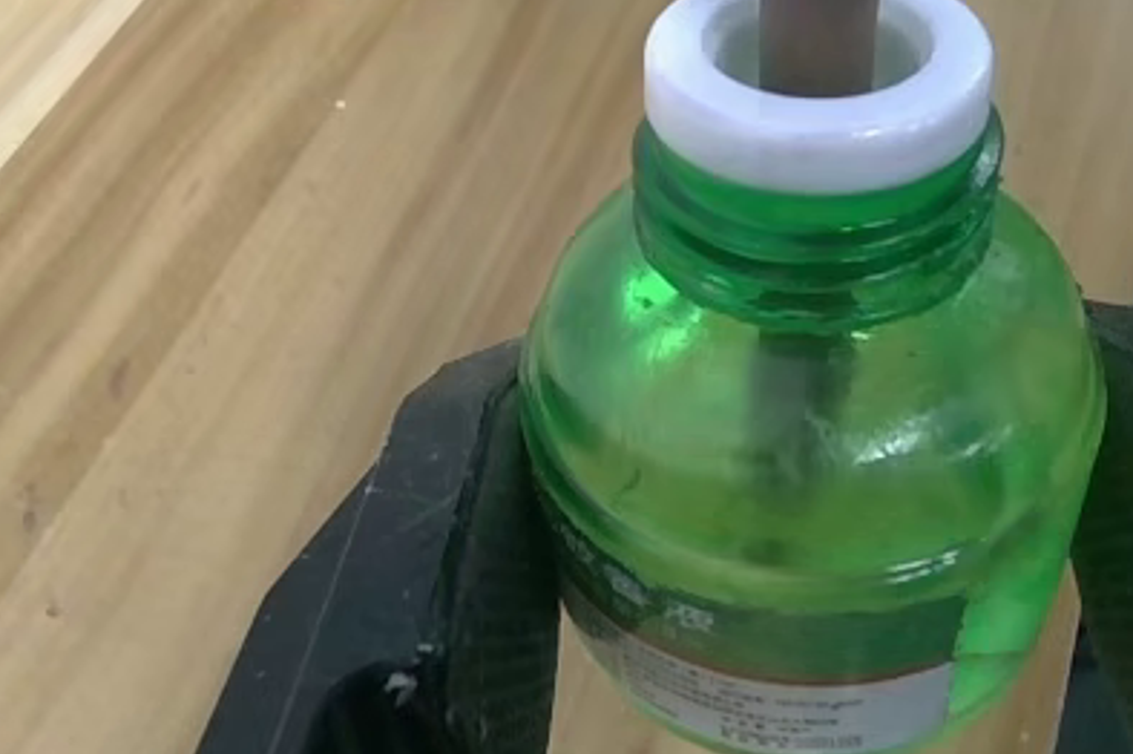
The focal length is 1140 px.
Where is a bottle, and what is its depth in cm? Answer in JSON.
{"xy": [812, 381], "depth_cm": 6.9}
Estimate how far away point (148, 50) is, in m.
0.273
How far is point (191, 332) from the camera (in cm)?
23.6
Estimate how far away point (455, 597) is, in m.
0.065
